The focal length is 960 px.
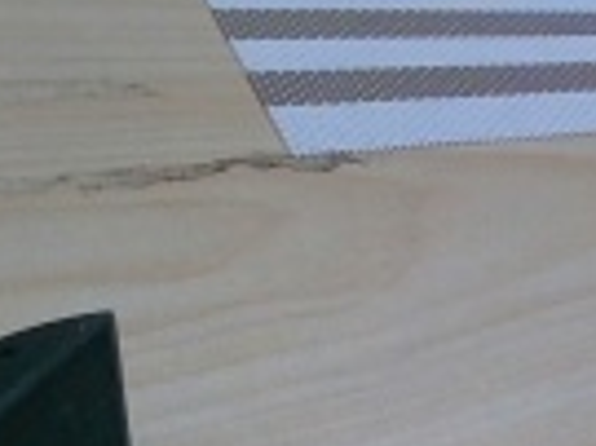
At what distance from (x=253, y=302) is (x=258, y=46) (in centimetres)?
7.2

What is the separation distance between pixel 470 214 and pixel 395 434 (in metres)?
0.056

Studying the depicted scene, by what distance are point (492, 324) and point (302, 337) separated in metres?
0.034

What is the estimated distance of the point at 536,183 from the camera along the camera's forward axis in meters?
0.195

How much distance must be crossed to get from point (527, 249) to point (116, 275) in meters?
0.074

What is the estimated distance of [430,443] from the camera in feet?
0.471

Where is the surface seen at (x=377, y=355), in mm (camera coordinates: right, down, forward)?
(13, 21, 155)

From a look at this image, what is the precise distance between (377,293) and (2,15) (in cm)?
9.4

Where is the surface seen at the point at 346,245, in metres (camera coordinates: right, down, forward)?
(0.009, 0.004, 0.172)

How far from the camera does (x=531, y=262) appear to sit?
17.7 cm

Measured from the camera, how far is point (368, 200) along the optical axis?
0.596ft

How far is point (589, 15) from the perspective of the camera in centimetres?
25.1

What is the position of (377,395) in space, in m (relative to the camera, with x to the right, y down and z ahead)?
(0.013, 0.027, 0.149)

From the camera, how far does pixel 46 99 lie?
0.187 metres

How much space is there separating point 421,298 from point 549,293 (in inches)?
1.01

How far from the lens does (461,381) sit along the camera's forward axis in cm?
15.3

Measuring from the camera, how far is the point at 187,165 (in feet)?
0.592

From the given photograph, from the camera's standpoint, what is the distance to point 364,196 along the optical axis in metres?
0.182

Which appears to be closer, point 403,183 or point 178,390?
point 178,390
